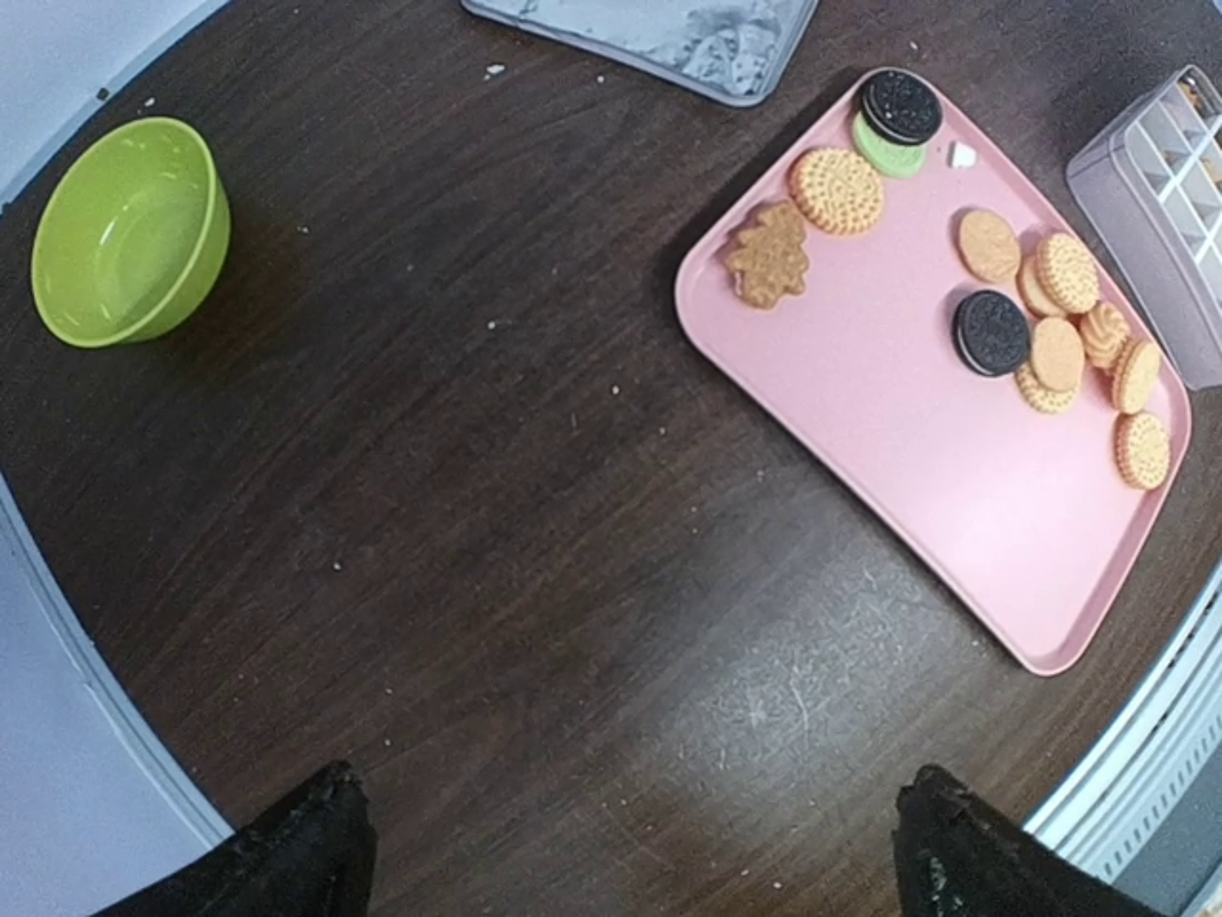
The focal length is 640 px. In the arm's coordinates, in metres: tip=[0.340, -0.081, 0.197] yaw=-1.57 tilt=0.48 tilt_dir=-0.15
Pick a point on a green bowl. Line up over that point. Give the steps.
Green bowl: pixel (134, 230)
Going straight down, the gripper lands at: (600, 619)
Error right in the image: about -0.249 m
Error up in the image: about 0.191 m
Image right, in the arm's axes = (cos(yaw), sin(yaw)) = (cos(-1.57), sin(-1.57)) = (0.001, -1.000)
Image up, in the arm's axes = (-sin(yaw), cos(yaw)) = (1.000, 0.001)
Move = error right * image right + error up * image up = -0.249 * (0.001, -1.000) + 0.191 * (1.000, 0.001) = (0.191, 0.249) m
New position = tip + move = (0.340, -0.081) + (0.191, 0.249) = (0.531, 0.168) m
Distance to move = sqrt(0.191^2 + 0.249^2) = 0.314 m
Lined up before moving (within 0.02 m)? 0.314 >= 0.02, so no
